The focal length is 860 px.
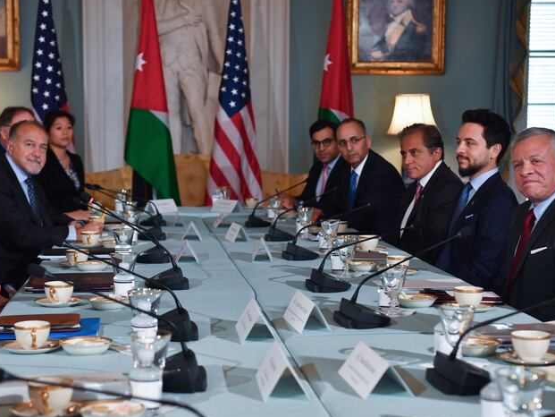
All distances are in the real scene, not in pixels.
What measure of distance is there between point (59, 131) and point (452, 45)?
12.2 feet

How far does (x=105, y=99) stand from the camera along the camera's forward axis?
757 centimetres

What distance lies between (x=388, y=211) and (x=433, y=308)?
2968mm

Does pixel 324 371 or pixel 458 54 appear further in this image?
pixel 458 54

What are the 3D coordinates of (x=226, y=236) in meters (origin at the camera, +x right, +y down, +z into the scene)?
(-0.25, 0.14, 4.28)

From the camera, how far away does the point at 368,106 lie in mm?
7915

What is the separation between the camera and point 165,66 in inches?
311

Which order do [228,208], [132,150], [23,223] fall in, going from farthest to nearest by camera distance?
[132,150] → [228,208] → [23,223]

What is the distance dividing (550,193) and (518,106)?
4.86m

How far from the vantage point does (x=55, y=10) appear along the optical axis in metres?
7.51

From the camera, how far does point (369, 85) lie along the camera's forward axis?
26.0 ft

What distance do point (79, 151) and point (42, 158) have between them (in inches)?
122

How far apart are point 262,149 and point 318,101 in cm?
68

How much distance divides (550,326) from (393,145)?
5699 millimetres

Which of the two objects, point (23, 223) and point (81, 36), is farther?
point (81, 36)

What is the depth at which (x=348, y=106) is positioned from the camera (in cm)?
755

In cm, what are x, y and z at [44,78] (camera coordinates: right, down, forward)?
(-197, -110, 722)

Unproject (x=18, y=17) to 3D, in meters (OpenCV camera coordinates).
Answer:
(-2.25, -1.66, 7.42)

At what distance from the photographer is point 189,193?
788cm

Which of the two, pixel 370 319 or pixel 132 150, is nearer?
pixel 370 319

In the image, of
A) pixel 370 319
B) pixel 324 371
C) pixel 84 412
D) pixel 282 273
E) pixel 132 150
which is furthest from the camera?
pixel 132 150

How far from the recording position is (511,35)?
7883mm

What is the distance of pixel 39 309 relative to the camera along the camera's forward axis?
8.53ft
